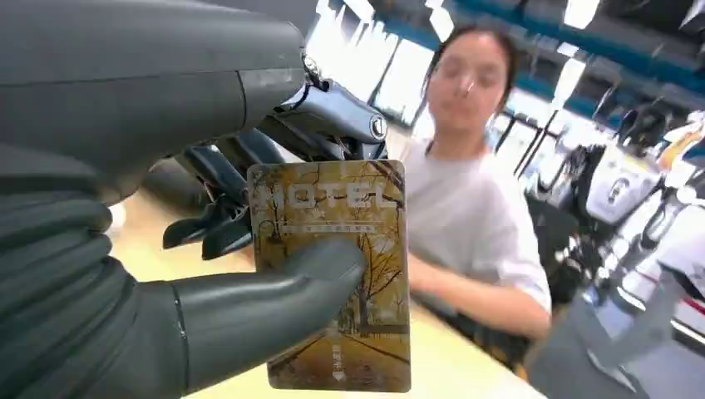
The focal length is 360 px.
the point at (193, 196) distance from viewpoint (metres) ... 0.543
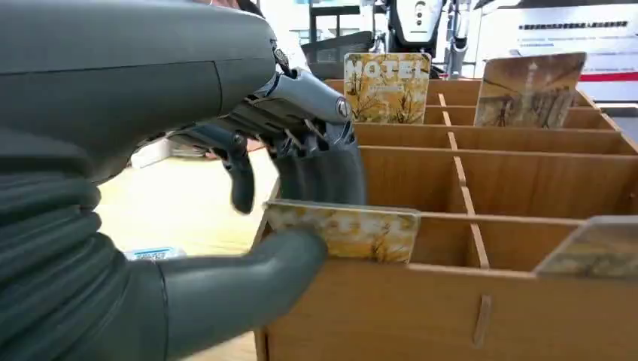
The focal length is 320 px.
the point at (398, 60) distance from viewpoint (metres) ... 0.192
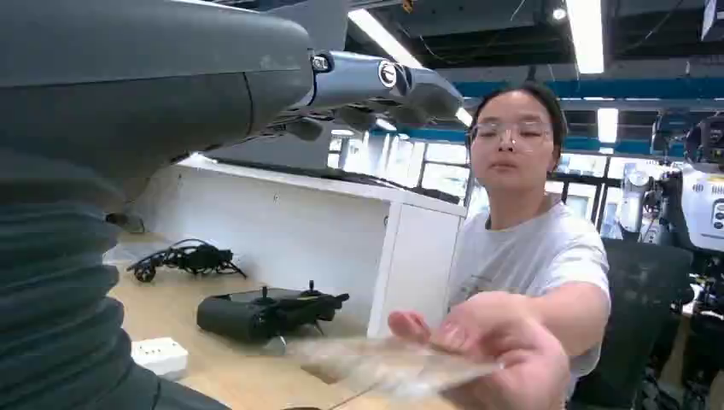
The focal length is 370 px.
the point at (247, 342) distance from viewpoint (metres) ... 0.514
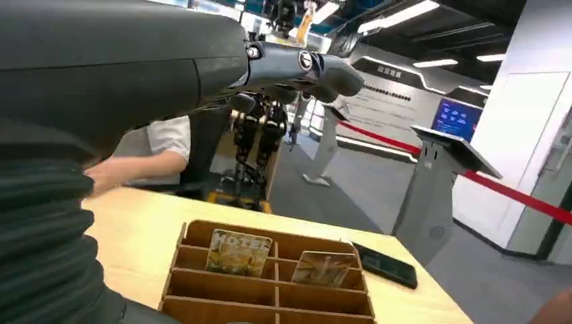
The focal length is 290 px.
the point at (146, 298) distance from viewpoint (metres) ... 0.342
